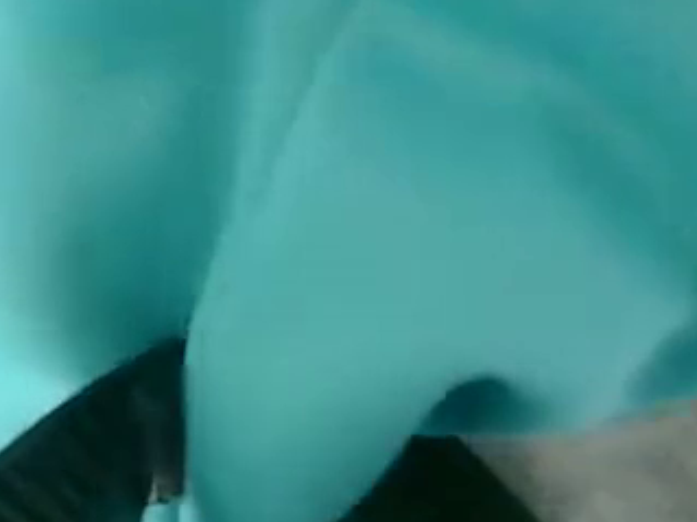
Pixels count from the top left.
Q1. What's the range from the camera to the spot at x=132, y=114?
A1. roughly 11.2 cm

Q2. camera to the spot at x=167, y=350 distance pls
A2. roughly 12.4 cm

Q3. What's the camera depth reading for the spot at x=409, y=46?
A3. roughly 10.3 cm

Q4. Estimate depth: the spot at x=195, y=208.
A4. roughly 11.6 cm

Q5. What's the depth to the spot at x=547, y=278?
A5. roughly 10.9 cm

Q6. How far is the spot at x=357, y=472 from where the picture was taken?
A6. roughly 11.3 cm

